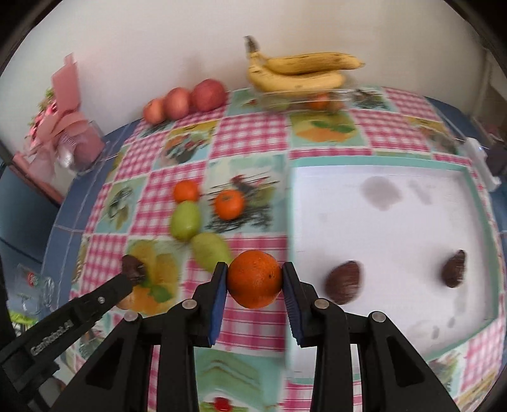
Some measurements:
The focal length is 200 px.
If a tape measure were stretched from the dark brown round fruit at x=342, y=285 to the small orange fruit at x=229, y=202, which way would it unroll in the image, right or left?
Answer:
left
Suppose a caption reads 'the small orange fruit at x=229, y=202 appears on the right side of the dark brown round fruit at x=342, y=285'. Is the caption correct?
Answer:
no
